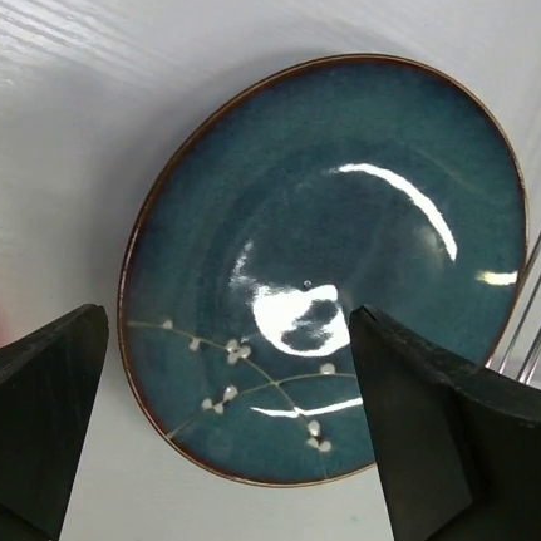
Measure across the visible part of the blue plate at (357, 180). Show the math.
Physical size ~ 20.6 cm
Edges: (151, 419), (485, 110)
Apparent size = sqrt((485 - 151)**2 + (419 - 110)**2) = 455 px
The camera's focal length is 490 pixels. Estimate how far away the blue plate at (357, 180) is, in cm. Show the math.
Depth = focal length * physical size / apparent size = 490 * 20.6 / 455 = 22.2 cm
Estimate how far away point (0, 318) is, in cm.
20.5
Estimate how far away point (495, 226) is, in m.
0.26
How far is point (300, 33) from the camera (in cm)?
21.3
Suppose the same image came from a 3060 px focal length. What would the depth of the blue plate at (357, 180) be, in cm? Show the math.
Depth = focal length * physical size / apparent size = 3060 * 20.6 / 455 = 138.5 cm
